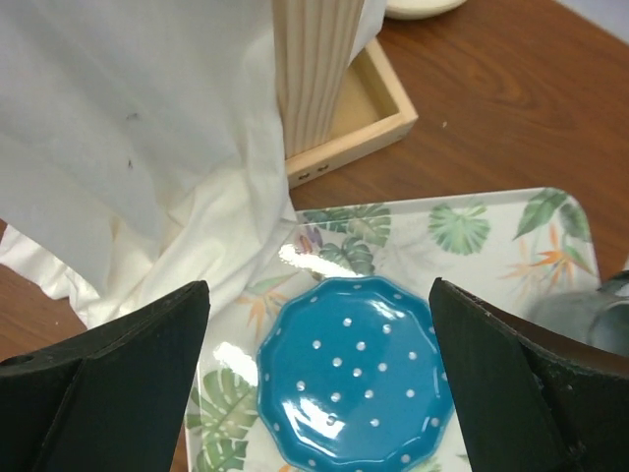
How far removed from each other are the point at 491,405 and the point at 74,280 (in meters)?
0.368

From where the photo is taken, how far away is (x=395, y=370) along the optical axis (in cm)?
38.4

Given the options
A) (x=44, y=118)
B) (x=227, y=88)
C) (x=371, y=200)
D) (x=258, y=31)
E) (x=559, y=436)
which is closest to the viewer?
(x=559, y=436)

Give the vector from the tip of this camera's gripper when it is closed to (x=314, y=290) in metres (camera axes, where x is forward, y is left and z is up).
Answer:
(0.225, 0.007, -0.029)

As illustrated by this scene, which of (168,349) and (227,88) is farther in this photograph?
(227,88)

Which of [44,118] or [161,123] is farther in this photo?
[161,123]

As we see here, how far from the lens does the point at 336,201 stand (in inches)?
16.56

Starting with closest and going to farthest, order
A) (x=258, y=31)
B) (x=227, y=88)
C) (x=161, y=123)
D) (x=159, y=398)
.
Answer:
(x=159, y=398), (x=161, y=123), (x=258, y=31), (x=227, y=88)

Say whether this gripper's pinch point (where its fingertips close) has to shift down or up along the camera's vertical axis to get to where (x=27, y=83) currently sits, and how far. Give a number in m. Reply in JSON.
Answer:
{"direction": "up", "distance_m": 0.072}

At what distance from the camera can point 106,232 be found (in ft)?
0.950

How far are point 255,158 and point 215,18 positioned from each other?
0.374 ft

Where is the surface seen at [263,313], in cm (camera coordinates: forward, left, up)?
(39.3, 5.9, -7.2)

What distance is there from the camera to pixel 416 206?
0.417m

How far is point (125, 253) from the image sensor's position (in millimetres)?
332

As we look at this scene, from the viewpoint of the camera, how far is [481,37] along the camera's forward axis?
46.4 cm

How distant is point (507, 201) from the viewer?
43.2 cm

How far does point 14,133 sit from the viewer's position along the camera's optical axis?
14.3 centimetres

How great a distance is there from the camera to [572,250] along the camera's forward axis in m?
0.433

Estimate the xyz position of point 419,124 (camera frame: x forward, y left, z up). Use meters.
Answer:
(0.442, -0.111, 0.135)

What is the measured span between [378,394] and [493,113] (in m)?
0.343

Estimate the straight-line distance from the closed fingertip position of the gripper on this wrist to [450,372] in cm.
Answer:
5.5

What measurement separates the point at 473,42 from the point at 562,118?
0.462ft

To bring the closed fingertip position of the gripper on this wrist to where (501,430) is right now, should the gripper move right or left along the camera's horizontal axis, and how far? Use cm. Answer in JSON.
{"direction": "right", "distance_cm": 4.4}

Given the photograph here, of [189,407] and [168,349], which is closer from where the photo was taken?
[168,349]

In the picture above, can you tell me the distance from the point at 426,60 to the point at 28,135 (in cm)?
42.4

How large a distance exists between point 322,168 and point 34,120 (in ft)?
0.922

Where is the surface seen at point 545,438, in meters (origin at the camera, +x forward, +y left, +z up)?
(0.073, -0.043, -0.038)
